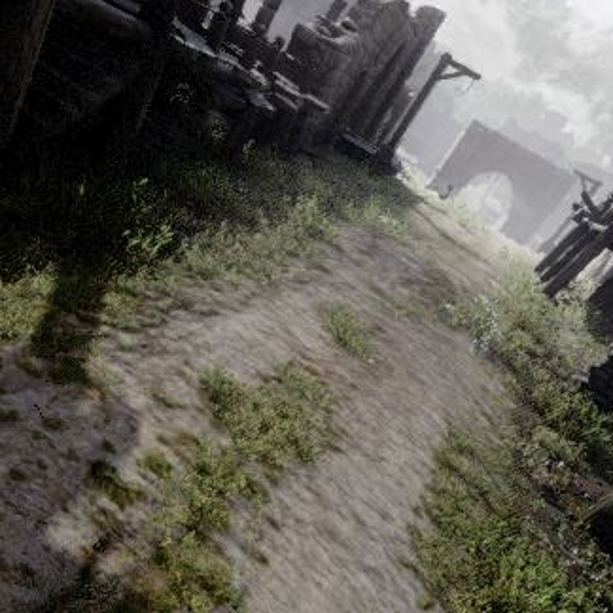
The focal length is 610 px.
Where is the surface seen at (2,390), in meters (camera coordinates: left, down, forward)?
(2.04, 0.57, 3.78)

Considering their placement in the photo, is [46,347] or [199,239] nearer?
[46,347]

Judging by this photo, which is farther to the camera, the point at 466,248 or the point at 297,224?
the point at 466,248

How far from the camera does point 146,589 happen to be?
325 centimetres

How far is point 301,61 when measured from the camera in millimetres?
14611

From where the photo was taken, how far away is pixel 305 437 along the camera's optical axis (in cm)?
540

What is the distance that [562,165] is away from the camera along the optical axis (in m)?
78.4

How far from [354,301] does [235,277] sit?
2593 mm

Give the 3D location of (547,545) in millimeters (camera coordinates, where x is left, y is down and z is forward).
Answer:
(-2412, 2474, 6603)

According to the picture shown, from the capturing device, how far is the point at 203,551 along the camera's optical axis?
3702mm

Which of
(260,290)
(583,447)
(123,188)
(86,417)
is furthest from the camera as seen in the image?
(583,447)

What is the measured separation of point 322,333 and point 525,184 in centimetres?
3870

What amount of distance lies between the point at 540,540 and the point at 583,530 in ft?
3.40

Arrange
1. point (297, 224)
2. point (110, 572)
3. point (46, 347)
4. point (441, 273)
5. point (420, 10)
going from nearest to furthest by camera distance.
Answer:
1. point (110, 572)
2. point (46, 347)
3. point (297, 224)
4. point (441, 273)
5. point (420, 10)

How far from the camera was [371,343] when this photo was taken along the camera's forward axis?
8343 mm

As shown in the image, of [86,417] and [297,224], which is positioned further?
[297,224]

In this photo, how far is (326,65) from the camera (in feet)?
52.8

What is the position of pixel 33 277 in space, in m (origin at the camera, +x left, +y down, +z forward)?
(2.62, -0.28, 5.46)

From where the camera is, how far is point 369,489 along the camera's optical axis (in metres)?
5.24

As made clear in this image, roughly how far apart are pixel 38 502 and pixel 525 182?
43483 millimetres

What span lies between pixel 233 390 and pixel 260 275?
282 centimetres

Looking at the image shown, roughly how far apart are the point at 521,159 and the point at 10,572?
43845mm

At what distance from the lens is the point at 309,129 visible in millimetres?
17406
